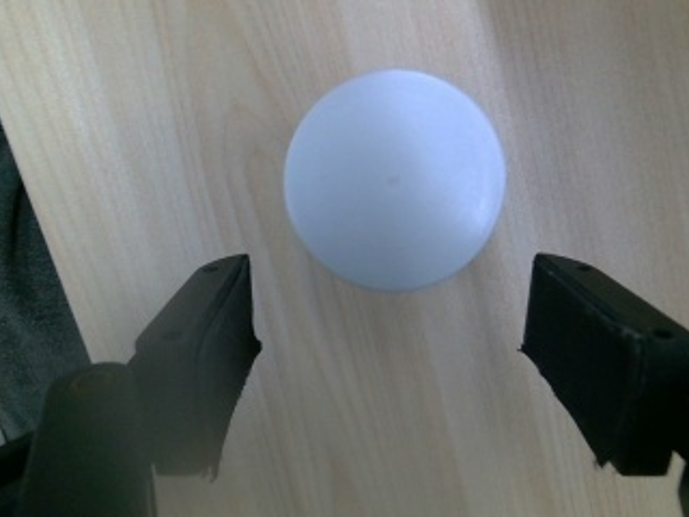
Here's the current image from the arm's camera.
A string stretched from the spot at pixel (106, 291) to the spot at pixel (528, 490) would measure fifteen centimetres.
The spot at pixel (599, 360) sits seven centimetres from the camera.
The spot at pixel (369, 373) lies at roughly fifteen centimetres from the camera.
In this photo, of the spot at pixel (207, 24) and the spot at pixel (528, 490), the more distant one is the spot at pixel (528, 490).
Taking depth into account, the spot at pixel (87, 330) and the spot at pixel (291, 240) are seven centimetres apart.
